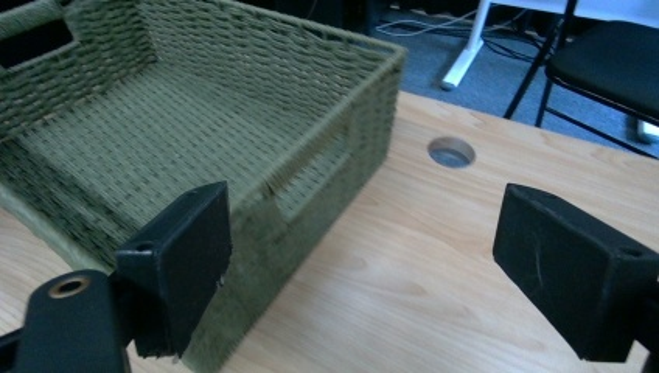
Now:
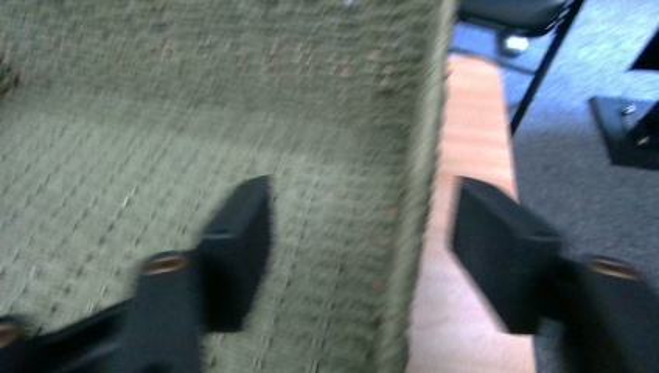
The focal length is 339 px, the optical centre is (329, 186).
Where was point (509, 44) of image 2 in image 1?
[644, 130]
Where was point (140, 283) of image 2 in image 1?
on the gripper
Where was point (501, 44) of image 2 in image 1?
[635, 129]
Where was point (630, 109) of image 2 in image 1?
out of view
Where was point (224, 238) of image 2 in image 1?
on the gripper
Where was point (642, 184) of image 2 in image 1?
out of view
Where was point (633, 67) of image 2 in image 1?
out of view
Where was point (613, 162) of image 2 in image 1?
out of view
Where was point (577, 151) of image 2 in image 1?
out of view
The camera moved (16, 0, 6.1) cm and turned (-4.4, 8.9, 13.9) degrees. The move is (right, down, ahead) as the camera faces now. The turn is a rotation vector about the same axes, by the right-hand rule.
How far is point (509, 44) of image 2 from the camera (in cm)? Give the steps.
Match in image 1: (644, 130)
Lens distortion: small
Corrected for the turn = (644, 130) rotated by (4.4, -8.9, -13.9) degrees = (541, 49)
Disparity in x = 541 - 509 = 32 px
Pixels from centre = 541 - 329 = 212 px
Depth = (focal length * move right - pixels from centre * move ahead) / disparity = (339 * 16 - 212 * 6.1) / 32 = (5424 - 1293.2) / 32 = 4130.8 / 32 = 129.1 cm
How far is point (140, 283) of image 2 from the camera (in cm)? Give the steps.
Match in image 1: it moves with the camera, so can't triangulate
Estimated depth ≈ 6.2 cm
